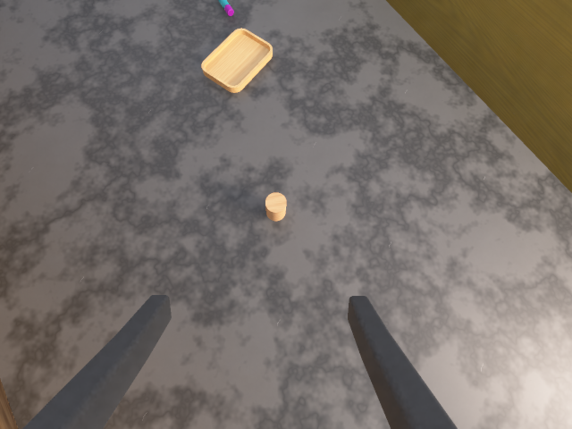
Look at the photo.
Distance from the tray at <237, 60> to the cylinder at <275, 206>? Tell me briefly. About 27.8 centimeters, straight-line.
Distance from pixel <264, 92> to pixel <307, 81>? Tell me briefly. About 7.4 centimeters, straight-line.
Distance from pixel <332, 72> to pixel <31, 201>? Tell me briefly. About 49.0 centimeters, straight-line.
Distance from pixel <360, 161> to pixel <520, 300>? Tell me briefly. About 28.6 centimeters, straight-line.
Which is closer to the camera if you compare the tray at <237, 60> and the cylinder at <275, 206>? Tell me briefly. The cylinder is closer.
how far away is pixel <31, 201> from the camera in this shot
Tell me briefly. 40.5 centimeters, roughly.
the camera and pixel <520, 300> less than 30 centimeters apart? nope
